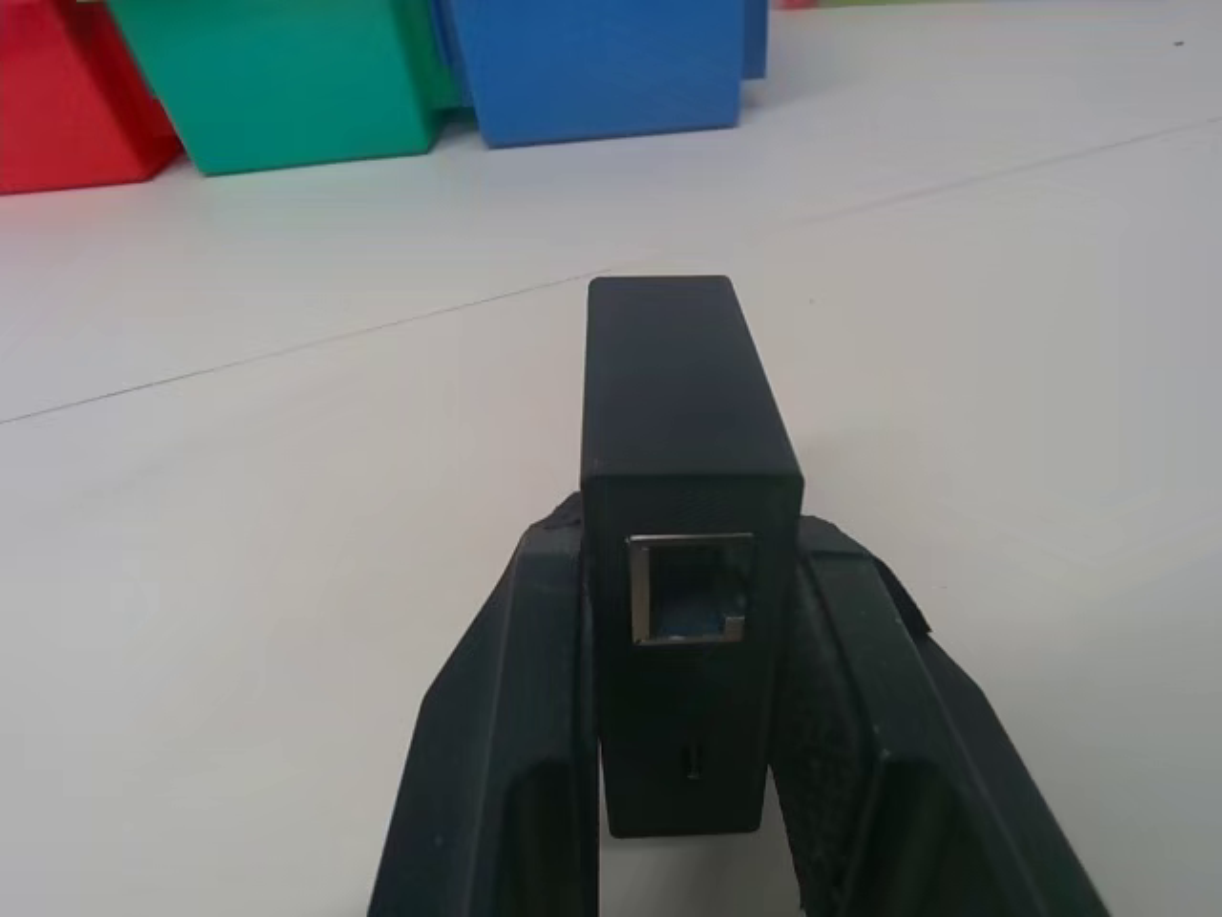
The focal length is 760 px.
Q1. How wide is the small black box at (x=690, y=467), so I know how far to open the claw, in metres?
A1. approximately 0.020 m

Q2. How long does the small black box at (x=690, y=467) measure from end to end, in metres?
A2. approximately 0.071 m

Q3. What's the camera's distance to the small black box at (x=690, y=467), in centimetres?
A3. approximately 6.8 cm

